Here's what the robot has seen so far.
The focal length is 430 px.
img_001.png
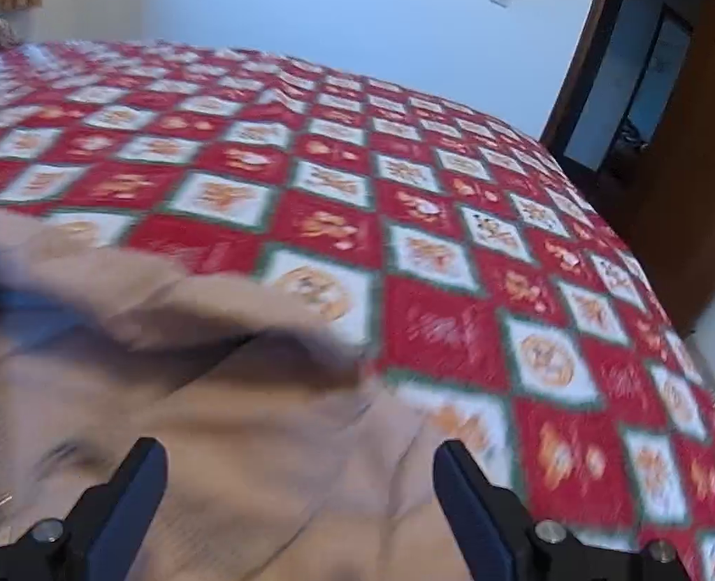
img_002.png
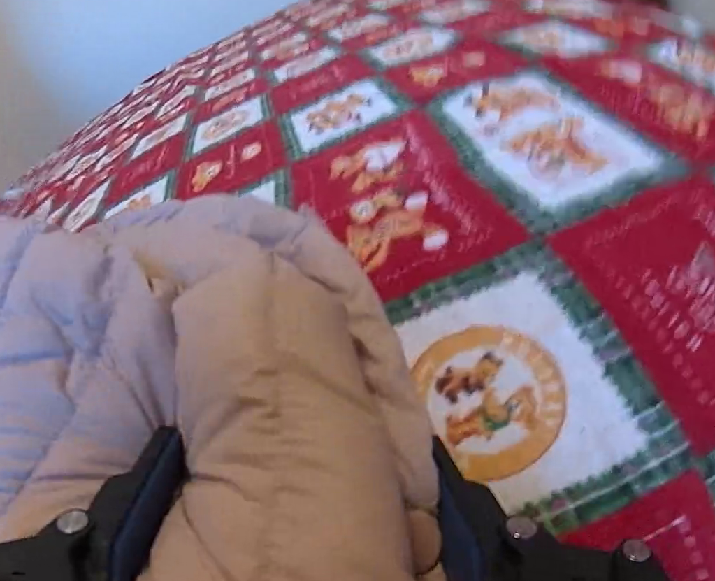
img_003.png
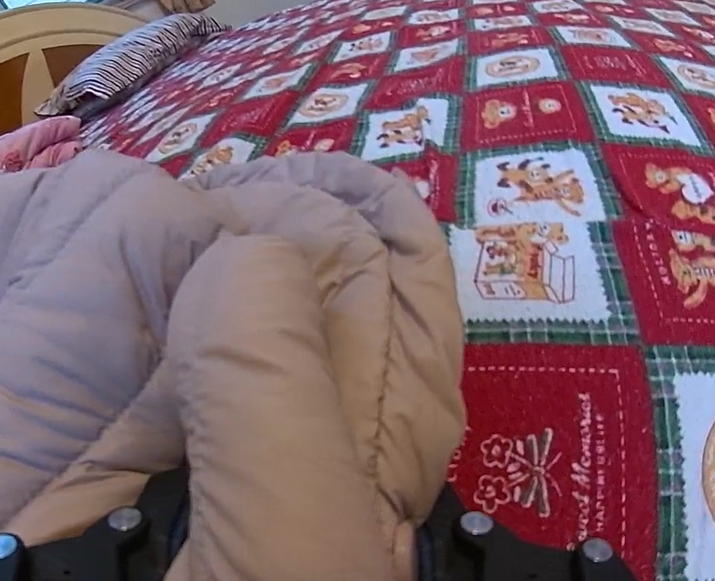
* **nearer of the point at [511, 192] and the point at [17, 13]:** the point at [511, 192]
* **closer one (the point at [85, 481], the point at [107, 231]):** the point at [85, 481]
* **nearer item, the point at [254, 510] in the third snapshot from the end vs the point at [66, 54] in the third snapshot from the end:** the point at [254, 510] in the third snapshot from the end
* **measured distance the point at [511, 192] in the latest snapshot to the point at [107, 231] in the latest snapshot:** 20cm
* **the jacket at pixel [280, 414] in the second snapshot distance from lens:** 9cm
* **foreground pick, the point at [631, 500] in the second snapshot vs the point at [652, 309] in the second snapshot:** the point at [631, 500] in the second snapshot
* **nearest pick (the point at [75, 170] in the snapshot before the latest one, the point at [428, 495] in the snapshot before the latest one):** the point at [428, 495] in the snapshot before the latest one
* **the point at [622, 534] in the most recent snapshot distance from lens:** 10cm
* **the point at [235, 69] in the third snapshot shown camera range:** 66cm
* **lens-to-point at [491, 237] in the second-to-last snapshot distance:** 17cm
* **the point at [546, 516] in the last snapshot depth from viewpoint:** 11cm
